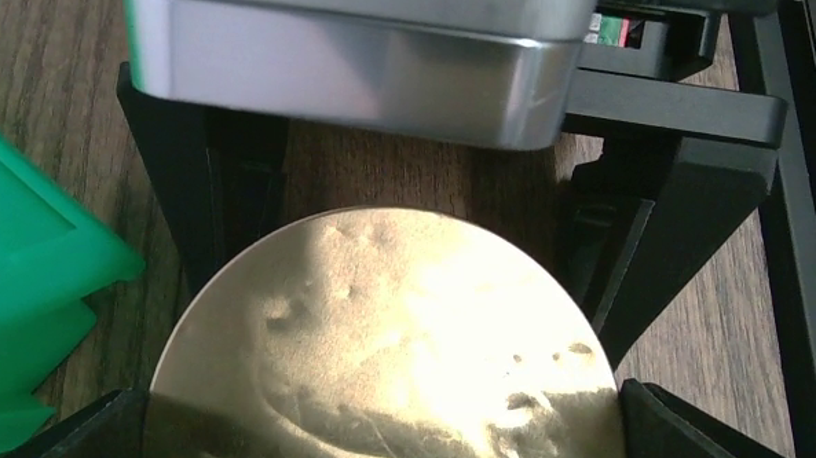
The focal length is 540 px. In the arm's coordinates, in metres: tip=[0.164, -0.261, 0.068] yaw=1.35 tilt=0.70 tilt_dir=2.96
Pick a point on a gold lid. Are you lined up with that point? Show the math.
Gold lid: pixel (383, 381)
Where the gripper would land if it went straight down: (384, 421)
Error right in the picture ≈ 0.000 m
Error up in the picture ≈ 0.006 m
Picture right, in the arm's axes = (cos(yaw), sin(yaw)) = (cos(1.35), sin(1.35)) = (0.219, 0.976)
Picture up, in the arm's axes = (-sin(yaw), cos(yaw)) = (-0.976, 0.219)
Move = error right * picture right + error up * picture up = 0.000 * (0.219, 0.976) + 0.006 * (-0.976, 0.219) = (-0.006, 0.001) m
Target = tip + move = (0.164, -0.261) + (-0.006, 0.001) = (0.158, -0.260) m
Distance to move = sqrt((-0.006)^2 + 0.001^2) = 0.006 m
Lined up (within 0.02 m)? 0.006 < 0.02, so yes
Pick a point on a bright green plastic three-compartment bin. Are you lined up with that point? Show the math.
Bright green plastic three-compartment bin: pixel (22, 253)
Where the gripper would land if it went straight down: (384, 421)
Error right in the picture ≈ -0.084 m
Error up in the picture ≈ 0.035 m
Picture right, in the arm's axes = (cos(yaw), sin(yaw)) = (cos(1.35), sin(1.35)) = (0.219, 0.976)
Picture up, in the arm's axes = (-sin(yaw), cos(yaw)) = (-0.976, 0.219)
Move = error right * picture right + error up * picture up = -0.084 * (0.219, 0.976) + 0.035 * (-0.976, 0.219) = (-0.053, -0.074) m
Target = tip + move = (0.164, -0.261) + (-0.053, -0.074) = (0.111, -0.335) m
Distance to move = sqrt((-0.053)^2 + (-0.074)^2) = 0.091 m
Lined up (within 0.02 m)? 0.091 >= 0.02, so no
